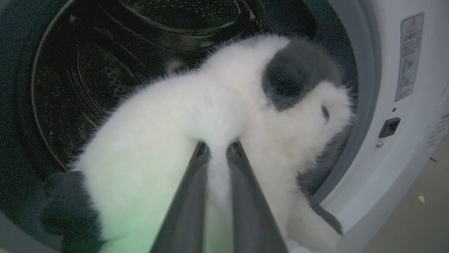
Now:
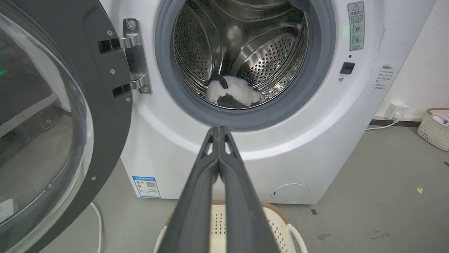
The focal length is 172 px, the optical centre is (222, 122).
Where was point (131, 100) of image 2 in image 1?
out of view
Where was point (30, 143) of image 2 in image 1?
out of view
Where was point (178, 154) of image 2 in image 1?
out of view
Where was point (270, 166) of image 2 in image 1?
out of view
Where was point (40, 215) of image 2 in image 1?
out of view
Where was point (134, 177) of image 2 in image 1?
out of view
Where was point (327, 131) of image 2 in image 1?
[362, 219]
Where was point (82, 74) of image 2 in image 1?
out of view
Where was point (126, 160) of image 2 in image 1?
out of view
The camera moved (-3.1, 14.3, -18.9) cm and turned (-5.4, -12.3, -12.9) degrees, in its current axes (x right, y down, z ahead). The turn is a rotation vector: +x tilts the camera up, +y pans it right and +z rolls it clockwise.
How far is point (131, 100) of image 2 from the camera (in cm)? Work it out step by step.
In image 1: out of view, so can't triangulate
Depth by eye ≈ 32.1 cm
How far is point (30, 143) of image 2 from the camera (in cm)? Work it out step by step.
In image 1: out of view, so can't triangulate
Depth by eye ≈ 23.3 cm
